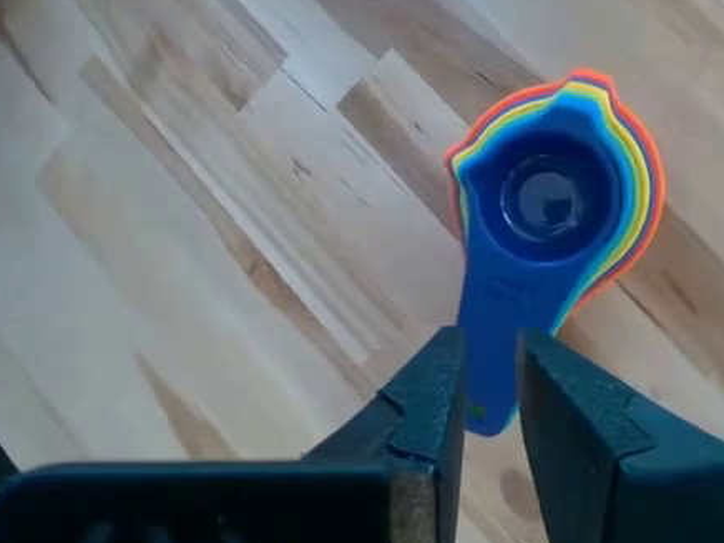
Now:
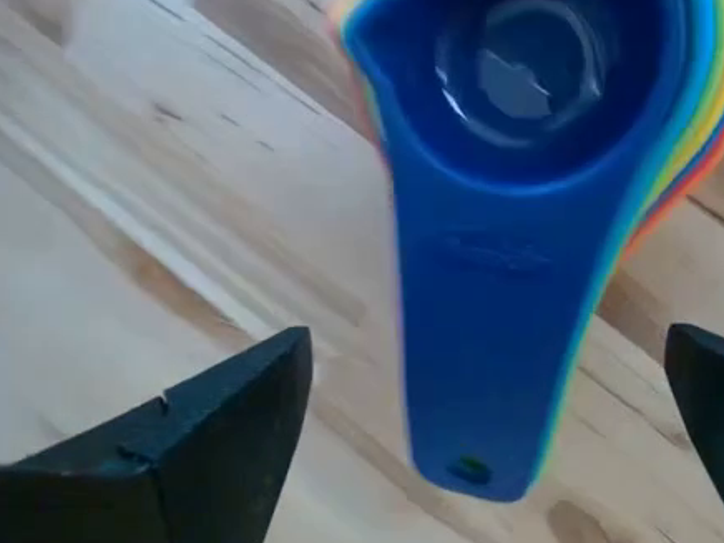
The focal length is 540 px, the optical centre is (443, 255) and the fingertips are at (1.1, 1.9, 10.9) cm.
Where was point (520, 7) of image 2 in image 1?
[546, 173]
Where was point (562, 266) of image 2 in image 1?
[545, 304]
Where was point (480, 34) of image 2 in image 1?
[523, 182]
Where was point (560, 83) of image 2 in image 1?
[558, 215]
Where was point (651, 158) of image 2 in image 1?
[596, 258]
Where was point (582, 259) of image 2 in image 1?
[555, 302]
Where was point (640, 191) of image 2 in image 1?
[588, 274]
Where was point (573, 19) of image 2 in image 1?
[571, 184]
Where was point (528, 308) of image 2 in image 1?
[524, 323]
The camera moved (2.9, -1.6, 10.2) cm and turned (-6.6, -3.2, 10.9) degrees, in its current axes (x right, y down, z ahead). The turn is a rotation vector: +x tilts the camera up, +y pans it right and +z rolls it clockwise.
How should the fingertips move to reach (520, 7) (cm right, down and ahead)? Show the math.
Same point in image 1: (546, 173)
Lens distortion: small
Without the rotation = (546, 173) rotated by (6.6, 3.2, -10.9) degrees = (557, 85)
Parallax in y = 85 − 7 = 78 px
Pixels from centre = 85 − 255 = -170 px
Depth = (focal length × move down − pixels from centre × move ahead) / parallax = (540 × (-1.6) − (-170) × 10.2) / 78 = (-864 − (-1734)) / 78 = 870 / 78 = 11.2 cm
Right of the camera = (x − centre x) × depth / focal length = (520 − 443) × 11.2 / 540 = 1.6 cm
Down from the camera = (y − centre y) × depth / focal length = (7 − 255) × 11.2 / 540 = -5.1 cm
Offset = (right, down, depth) − fingertips = (1.6, -5.1, 11.2) − (1.1, 1.9, 10.9) = (0.5, -7.0, 0.3) cm
If I closed now, would that point be between the fingertips? no
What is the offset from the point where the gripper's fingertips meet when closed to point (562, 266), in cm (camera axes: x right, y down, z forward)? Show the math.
Same point in image 1: (545, 304)
Lens distortion: small
Without the rotation = (545, 304) rotated by (6.6, 3.2, -10.9) degrees = (578, 219)
Parallax in y = 219 − 266 = -47 px
Pixels from centre = 219 − 255 = -36 px
Depth = (focal length × move down − pixels from centre × move ahead) / parallax = (540 × (-1.6) − (-36) × 10.2) / (-47) = (-864 − (-367.2)) / (-47) = -496.8 / (-47) = 10.6 cm
Right of the camera = (x − centre x) × depth / focal length = (562 − 443) × 10.6 / 540 = 2.3 cm
Down from the camera = (y − centre y) × depth / focal length = (266 − 255) × 10.6 / 540 = 0.2 cm
Offset = (right, down, depth) − fingertips = (2.3, 0.2, 10.6) − (1.1, 1.9, 10.9) = (1.2, -1.7, -0.3) cm
If I closed now, would that point be between the fingertips? maybe
